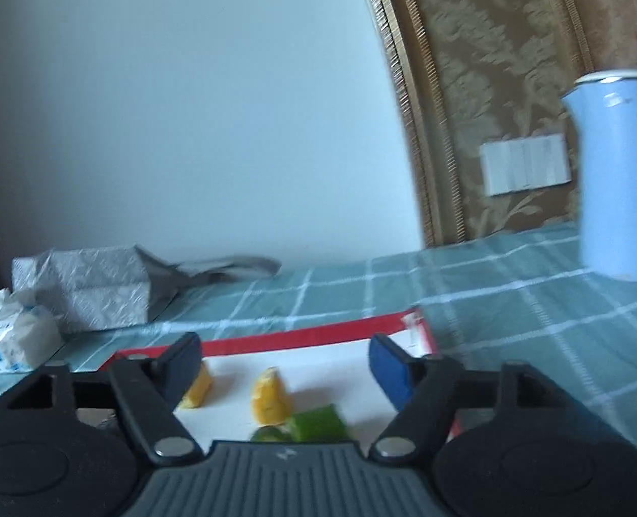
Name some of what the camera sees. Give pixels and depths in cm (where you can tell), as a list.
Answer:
- blue kettle (628, 178)
- tray (298, 337): 33.8 cm

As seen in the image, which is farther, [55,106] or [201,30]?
[55,106]

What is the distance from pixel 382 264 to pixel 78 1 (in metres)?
0.94

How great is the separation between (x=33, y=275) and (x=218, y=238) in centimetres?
38.3

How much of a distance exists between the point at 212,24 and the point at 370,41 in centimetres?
31.7

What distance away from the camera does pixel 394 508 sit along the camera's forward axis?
0.04 metres

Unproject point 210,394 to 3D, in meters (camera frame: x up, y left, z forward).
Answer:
(-0.122, 0.093, 0.310)

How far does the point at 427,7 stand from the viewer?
0.52 meters

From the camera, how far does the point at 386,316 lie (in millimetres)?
326

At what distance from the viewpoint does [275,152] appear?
0.70 metres

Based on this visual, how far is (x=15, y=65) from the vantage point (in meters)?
0.69

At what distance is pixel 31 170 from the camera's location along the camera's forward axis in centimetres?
76.9

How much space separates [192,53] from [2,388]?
27.25 inches

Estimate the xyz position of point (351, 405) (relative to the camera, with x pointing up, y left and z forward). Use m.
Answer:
(-0.110, -0.027, 0.268)

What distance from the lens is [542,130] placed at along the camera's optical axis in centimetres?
55.6

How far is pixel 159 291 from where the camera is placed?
0.53 m

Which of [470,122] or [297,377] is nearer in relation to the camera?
[297,377]

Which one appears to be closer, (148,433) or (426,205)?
(148,433)
